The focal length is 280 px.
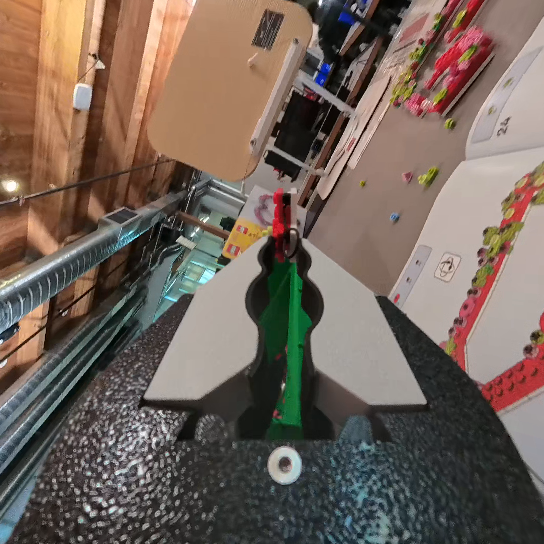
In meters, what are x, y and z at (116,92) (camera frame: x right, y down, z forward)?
(-2.180, -2.544, 4.052)

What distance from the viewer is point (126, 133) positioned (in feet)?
14.120

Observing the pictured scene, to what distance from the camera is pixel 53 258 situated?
3314mm

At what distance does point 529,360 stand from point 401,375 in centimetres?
7.5

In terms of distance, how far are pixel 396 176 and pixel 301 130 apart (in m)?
2.813

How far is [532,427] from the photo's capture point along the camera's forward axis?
96 millimetres

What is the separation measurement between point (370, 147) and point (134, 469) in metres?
0.454

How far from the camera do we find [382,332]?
0.264 feet

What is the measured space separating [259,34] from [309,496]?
0.671 m

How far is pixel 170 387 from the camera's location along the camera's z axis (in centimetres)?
6.8

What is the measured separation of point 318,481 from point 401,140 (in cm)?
34.9

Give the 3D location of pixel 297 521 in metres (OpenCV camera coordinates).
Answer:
(0.004, 0.038, 0.044)

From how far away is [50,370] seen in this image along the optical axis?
4.639m

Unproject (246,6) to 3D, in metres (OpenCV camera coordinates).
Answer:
(-0.045, -0.495, 0.522)

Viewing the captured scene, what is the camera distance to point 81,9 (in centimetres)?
269.4

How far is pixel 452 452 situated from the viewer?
54 mm

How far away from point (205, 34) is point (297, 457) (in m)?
0.698

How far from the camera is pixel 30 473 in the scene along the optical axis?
16.222ft
